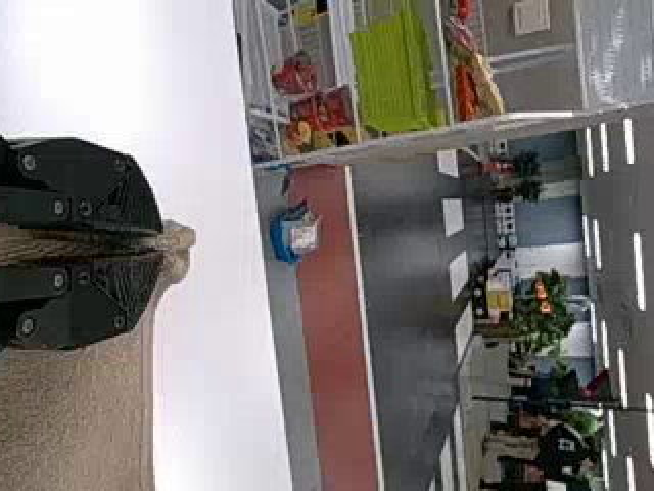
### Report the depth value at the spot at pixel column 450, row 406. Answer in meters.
5.81

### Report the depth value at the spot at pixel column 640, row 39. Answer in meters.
1.23

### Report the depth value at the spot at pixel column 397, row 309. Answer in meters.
3.95

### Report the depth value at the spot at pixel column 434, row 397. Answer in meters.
4.99

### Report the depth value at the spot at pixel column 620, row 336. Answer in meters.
9.12

